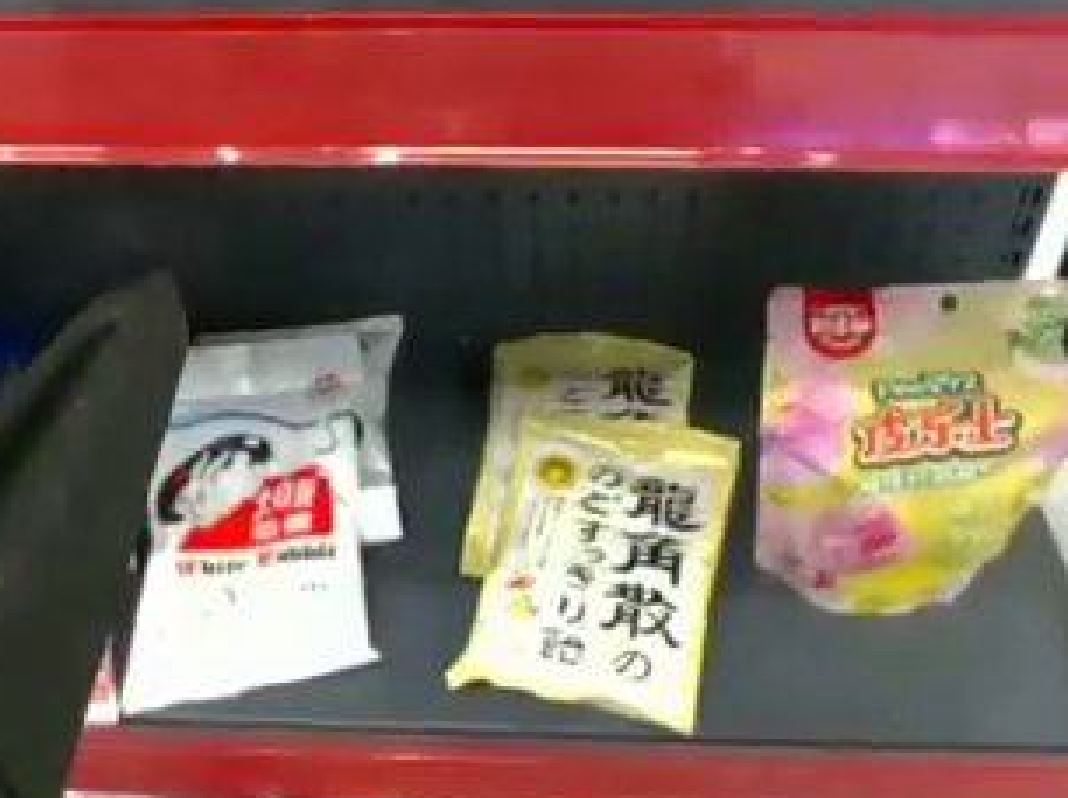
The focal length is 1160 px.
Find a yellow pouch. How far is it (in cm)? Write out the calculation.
Location: (593, 603)
Endpoints: (501, 544), (714, 586)
Apparent size = √((714 − 501)² + (586 − 544)²) = 217 px
Actual size ≈ 12.2 cm
Distance = focal length × actual size ÷ apparent size = 1160 × 12.2 ÷ 217 = 65.2 cm
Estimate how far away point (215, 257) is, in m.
0.769
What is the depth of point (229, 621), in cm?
63.5
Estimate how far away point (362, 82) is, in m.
0.307
